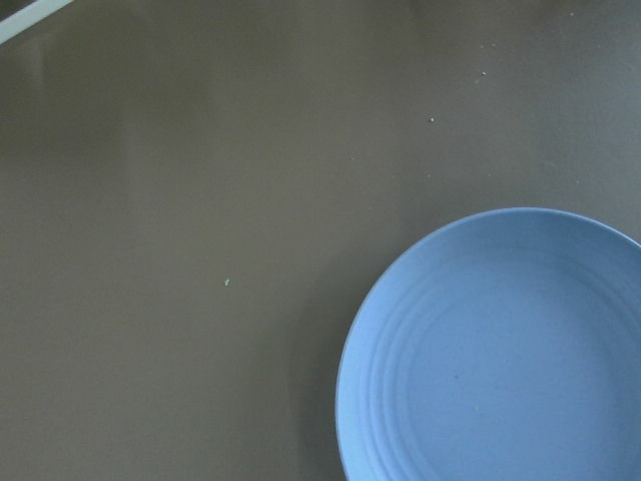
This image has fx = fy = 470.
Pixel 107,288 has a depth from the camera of 299 mm.
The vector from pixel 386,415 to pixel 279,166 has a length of 172 mm.
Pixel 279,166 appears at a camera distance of 311 mm.
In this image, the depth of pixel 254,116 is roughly 315 mm.
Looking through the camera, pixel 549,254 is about 295 mm away.
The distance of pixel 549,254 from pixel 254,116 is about 211 mm.
